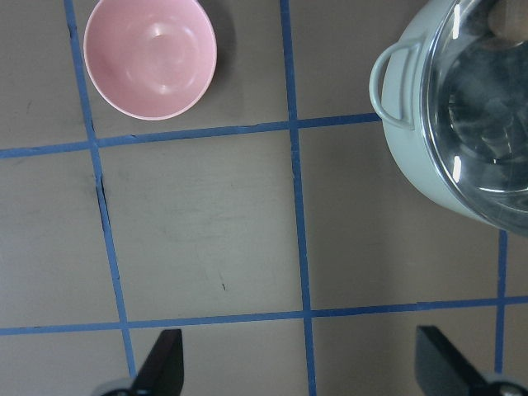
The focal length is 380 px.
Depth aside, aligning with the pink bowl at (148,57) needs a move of 14 cm to the left and 19 cm up.
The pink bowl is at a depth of 42 cm.
